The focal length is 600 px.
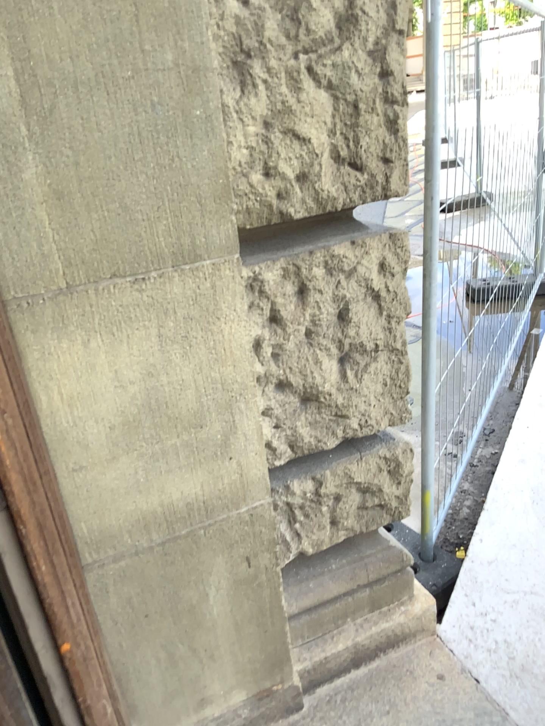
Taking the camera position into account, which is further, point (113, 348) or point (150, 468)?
point (150, 468)

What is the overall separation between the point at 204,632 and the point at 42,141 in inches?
39.1

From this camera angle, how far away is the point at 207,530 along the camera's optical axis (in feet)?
3.87

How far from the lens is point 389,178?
3.83ft

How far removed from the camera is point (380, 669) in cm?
154

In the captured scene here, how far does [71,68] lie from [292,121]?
0.38 m

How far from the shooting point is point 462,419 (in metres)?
3.21

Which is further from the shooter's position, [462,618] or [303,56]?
[462,618]

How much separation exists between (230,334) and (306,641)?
87cm

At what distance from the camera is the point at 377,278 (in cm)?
123

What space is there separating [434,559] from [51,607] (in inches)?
62.4

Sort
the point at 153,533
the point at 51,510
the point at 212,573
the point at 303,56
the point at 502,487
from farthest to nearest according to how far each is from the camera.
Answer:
1. the point at 502,487
2. the point at 212,573
3. the point at 153,533
4. the point at 303,56
5. the point at 51,510

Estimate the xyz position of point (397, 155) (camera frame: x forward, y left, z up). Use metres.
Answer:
(1.16, -0.24, 0.39)

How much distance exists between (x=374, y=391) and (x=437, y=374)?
0.68 metres

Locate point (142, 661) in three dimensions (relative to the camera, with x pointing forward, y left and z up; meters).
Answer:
(1.22, 0.27, -0.61)

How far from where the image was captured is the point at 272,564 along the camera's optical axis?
4.22 ft

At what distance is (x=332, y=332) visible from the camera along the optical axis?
1230 millimetres

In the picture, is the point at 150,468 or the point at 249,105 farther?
the point at 150,468

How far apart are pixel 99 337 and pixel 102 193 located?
0.23 m

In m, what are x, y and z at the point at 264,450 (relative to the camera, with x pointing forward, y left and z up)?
(1.19, 0.02, -0.18)

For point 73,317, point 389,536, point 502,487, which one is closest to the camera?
point 73,317

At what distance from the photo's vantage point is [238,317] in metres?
1.06

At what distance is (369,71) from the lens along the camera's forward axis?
1.07 metres
